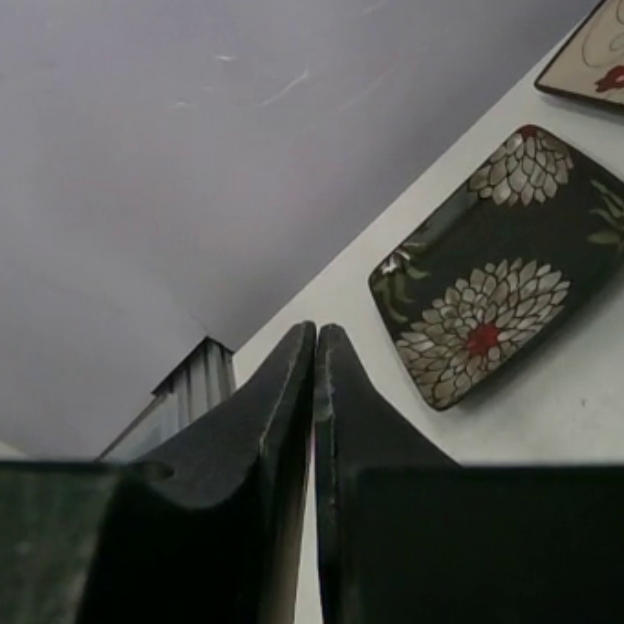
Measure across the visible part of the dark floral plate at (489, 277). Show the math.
Real size ~ 19.5 cm
Edge pixels: (403, 361), (600, 167)
Size in pixels = sqrt((600 - 403)**2 + (361 - 167)**2) = 276 px
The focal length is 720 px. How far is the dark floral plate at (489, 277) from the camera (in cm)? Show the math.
Depth = focal length * real size / size in pixels = 720 * 19.5 / 276 = 50.9 cm
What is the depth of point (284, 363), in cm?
11.9
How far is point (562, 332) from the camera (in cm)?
46.7
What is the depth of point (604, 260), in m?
0.450
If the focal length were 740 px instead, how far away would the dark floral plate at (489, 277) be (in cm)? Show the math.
Depth = focal length * real size / size in pixels = 740 * 19.5 / 276 = 52.3 cm
